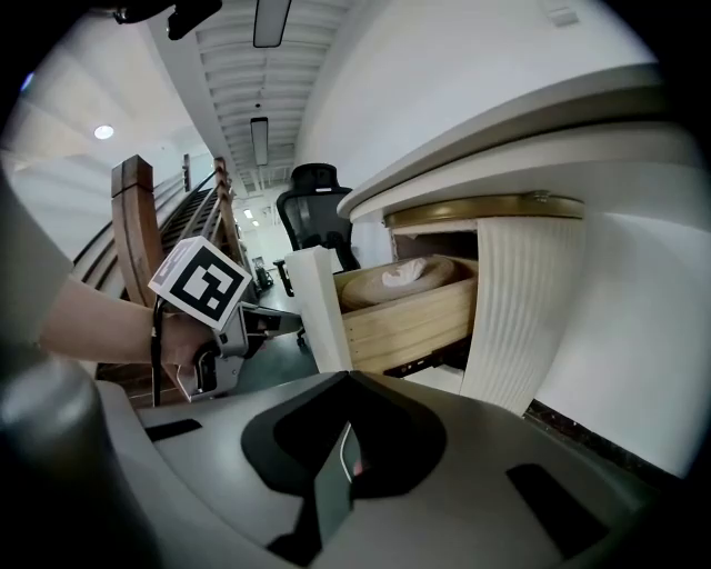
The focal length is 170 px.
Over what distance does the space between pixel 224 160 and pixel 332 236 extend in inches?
104.60

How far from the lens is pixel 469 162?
7.6cm

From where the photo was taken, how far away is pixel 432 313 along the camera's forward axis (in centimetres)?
18.5

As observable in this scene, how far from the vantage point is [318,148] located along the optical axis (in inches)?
61.56

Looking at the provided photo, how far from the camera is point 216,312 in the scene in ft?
0.444

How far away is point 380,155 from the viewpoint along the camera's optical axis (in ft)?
2.663

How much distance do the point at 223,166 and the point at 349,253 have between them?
8.664 ft

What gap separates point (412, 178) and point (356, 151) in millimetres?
1228

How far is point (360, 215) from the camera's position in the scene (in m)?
0.225

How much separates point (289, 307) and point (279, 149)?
2.925 m

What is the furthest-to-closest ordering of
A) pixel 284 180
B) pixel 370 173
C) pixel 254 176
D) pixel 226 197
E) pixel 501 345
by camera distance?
1. pixel 284 180
2. pixel 254 176
3. pixel 226 197
4. pixel 370 173
5. pixel 501 345

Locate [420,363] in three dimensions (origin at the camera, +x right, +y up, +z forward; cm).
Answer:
(8.8, -10.1, 20.0)

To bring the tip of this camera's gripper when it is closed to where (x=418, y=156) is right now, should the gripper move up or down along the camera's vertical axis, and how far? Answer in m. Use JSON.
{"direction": "up", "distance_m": 0.138}

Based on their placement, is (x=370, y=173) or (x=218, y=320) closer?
(x=218, y=320)

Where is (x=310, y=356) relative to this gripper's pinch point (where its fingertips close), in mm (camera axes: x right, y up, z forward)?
(-277, -404, 936)

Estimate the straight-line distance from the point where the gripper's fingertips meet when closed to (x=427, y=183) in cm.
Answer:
14.8

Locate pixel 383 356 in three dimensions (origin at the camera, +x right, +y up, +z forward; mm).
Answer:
(35, -81, 186)

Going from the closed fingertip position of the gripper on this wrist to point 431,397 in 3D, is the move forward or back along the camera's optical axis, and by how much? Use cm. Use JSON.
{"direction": "back", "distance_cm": 3.7}

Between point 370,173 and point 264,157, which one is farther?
point 264,157

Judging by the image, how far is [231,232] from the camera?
2.106m

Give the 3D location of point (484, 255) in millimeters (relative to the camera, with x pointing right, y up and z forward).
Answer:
(143, 35, 153)

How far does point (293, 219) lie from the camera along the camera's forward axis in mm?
891

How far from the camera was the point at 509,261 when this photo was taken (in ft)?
0.455

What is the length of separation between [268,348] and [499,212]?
4.733 ft

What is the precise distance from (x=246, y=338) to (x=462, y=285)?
0.853 feet

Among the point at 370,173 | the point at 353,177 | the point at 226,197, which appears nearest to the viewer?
the point at 370,173
